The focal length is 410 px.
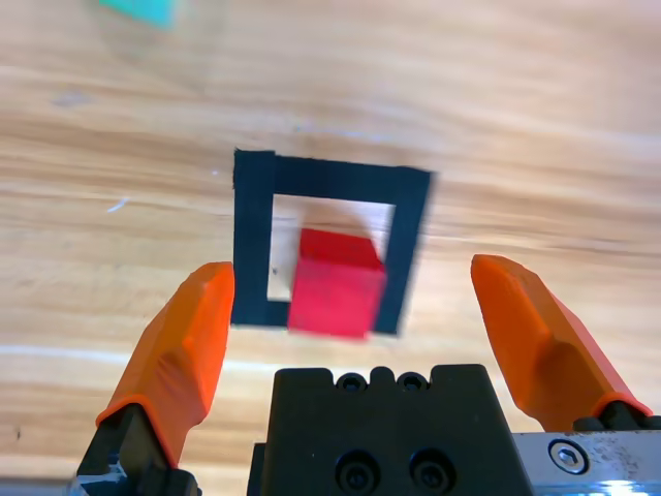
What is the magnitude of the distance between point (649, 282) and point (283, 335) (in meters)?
0.22

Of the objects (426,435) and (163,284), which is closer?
(426,435)

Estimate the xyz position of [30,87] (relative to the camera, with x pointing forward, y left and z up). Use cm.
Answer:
(18.5, 13.8, 7.6)

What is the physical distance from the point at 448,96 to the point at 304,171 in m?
0.08

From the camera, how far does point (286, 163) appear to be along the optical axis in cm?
20.4

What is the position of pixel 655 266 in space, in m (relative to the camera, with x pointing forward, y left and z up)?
(0.237, -0.192, -0.009)

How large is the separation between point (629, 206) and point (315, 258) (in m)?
0.18

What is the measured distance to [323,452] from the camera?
6.1 centimetres

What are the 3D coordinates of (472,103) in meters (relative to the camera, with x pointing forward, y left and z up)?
(0.196, -0.069, 0.072)

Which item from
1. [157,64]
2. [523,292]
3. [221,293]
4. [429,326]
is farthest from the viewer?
[429,326]

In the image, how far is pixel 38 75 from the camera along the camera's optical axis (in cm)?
18.3

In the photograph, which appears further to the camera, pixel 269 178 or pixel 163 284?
pixel 163 284

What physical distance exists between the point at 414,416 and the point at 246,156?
0.544ft

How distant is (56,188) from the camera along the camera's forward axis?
0.670 ft

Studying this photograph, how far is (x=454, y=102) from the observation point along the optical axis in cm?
19.6

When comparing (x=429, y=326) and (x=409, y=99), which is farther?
(x=429, y=326)

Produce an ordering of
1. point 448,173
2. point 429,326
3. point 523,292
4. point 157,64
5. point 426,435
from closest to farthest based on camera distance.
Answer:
point 426,435 → point 523,292 → point 157,64 → point 448,173 → point 429,326

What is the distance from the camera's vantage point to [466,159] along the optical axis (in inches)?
8.16

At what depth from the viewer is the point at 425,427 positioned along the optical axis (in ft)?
0.20

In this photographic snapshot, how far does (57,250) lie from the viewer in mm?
217

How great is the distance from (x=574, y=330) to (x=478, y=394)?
0.127ft

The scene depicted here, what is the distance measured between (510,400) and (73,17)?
32.5 centimetres

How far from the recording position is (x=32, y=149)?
0.20 m
